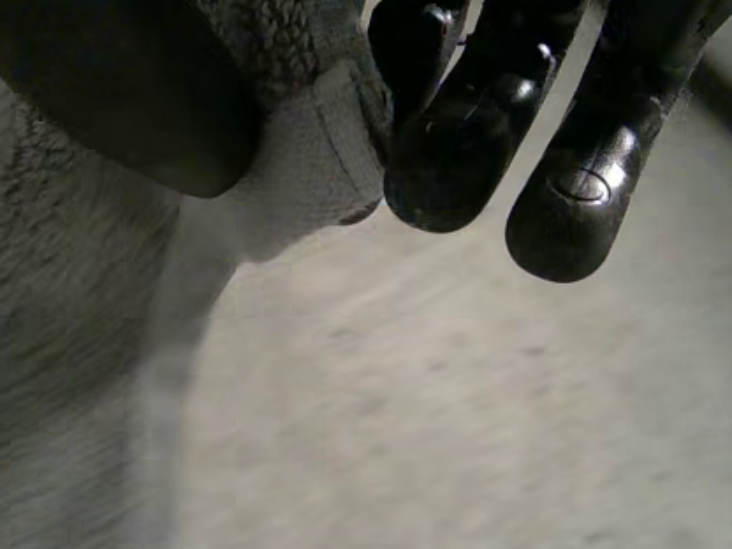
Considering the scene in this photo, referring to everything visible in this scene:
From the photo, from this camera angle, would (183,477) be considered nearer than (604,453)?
Yes

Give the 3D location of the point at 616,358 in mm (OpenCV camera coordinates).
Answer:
(281, 94, 786)

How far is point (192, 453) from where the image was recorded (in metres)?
0.576

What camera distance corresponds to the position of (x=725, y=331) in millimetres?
860

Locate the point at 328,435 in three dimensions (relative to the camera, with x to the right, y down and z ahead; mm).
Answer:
(-35, 146, 628)

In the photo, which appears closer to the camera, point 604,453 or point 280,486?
point 280,486

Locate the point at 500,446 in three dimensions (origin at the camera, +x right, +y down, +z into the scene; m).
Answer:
(0.132, 0.168, 0.682)

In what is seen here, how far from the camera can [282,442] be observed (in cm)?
61.0

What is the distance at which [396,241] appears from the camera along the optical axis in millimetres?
769

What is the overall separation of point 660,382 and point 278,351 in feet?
1.431

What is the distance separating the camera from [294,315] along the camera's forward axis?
67.9 cm

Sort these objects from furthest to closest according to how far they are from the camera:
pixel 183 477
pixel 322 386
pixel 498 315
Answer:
pixel 498 315, pixel 322 386, pixel 183 477

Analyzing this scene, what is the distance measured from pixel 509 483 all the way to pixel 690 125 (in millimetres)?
680

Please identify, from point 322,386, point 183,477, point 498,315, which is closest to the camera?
point 183,477

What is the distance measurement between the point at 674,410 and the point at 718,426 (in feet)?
0.185

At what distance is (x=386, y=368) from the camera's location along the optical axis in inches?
26.95

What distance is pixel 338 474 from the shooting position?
0.613 metres

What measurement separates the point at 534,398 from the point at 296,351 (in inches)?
10.00

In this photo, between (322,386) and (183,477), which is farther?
(322,386)

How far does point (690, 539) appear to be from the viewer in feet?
2.275

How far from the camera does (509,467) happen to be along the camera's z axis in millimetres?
672

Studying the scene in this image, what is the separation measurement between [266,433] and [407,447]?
0.440ft

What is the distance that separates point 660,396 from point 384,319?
12.88 inches
